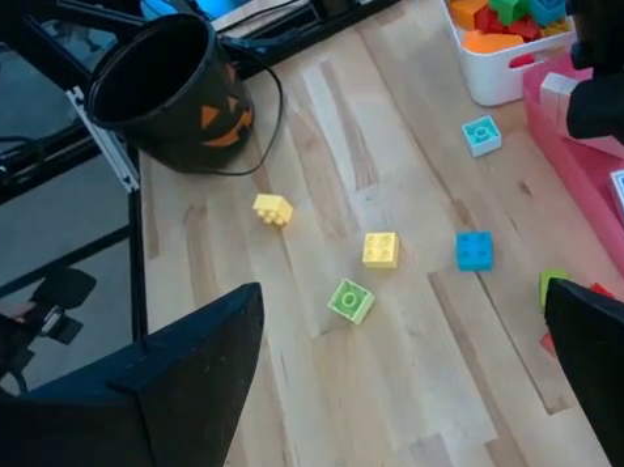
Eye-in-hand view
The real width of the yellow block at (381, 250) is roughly 3.4cm.
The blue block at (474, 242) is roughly 3.4cm across.
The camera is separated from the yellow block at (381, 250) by 42.8cm.
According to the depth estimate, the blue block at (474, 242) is 40.2cm from the camera.
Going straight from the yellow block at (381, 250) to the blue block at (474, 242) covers 9.1cm.
